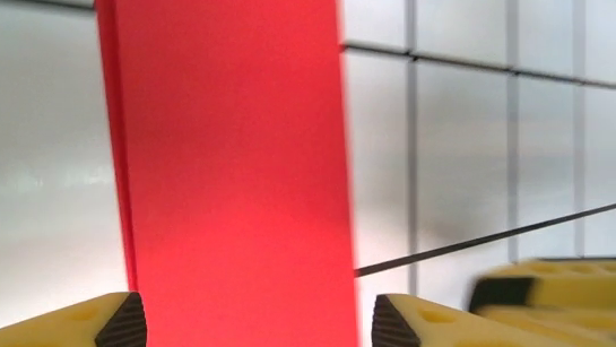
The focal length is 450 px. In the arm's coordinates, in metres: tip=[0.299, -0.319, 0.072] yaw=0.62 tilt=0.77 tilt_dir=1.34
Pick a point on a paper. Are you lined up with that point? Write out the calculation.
Paper: at (233, 171)
Spot straight below the gripper: (144, 259)
Offset right in the picture ≈ 0.033 m
Offset up in the picture ≈ 0.028 m
Picture right, in the arm's axes = (cos(yaw), sin(yaw)) = (cos(0.62), sin(0.62)) = (0.814, 0.581)
Picture up, in the arm's axes = (-sin(yaw), cos(yaw)) = (-0.581, 0.814)
Move = offset right × picture right + offset up × picture up = 0.033 × (0.814, 0.581) + 0.028 × (-0.581, 0.814) = (0.011, 0.042) m
Target = tip + move = (0.299, -0.319) + (0.011, 0.042) = (0.310, -0.277) m
Length of the move = √(0.011² + 0.042²) = 0.043 m
Lined up (within 0.02 m)? 0.043 ≥ 0.02, so no
